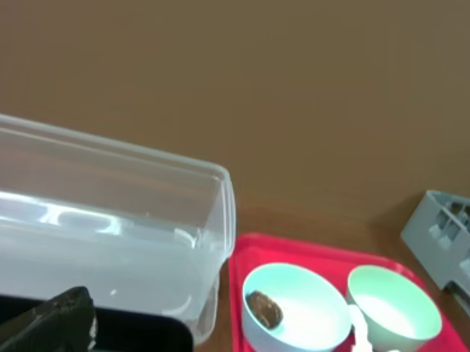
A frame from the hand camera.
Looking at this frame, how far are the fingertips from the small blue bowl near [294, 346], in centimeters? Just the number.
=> 29.1
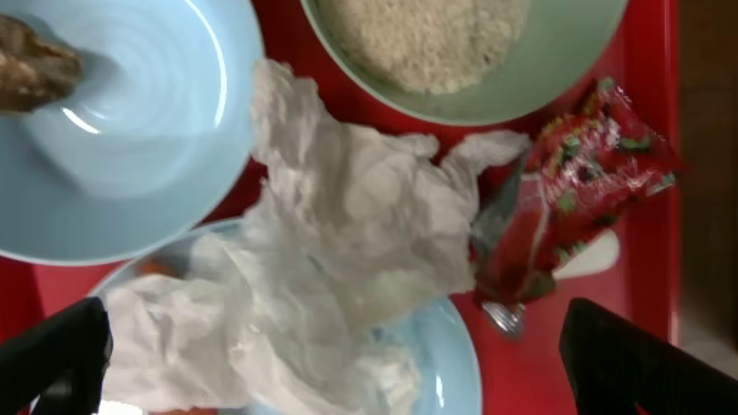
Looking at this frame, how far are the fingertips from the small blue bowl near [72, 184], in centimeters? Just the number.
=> 13.9
